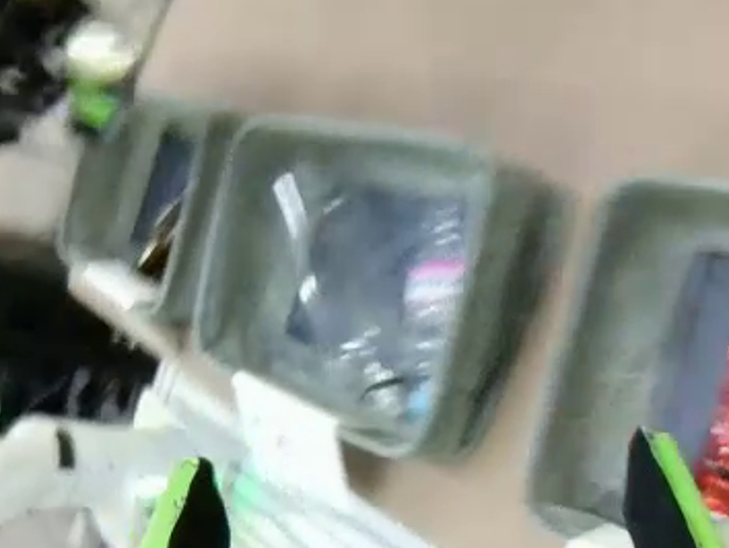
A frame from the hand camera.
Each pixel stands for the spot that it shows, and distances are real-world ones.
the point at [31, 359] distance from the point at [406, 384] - 1.750 metres
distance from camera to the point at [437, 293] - 0.553 metres
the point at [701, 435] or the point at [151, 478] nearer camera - the point at [701, 435]
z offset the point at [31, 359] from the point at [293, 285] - 1.313 metres
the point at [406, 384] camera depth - 0.615 metres
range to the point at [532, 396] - 0.546 metres
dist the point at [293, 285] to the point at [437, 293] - 0.211 metres
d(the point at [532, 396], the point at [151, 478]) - 0.626 metres
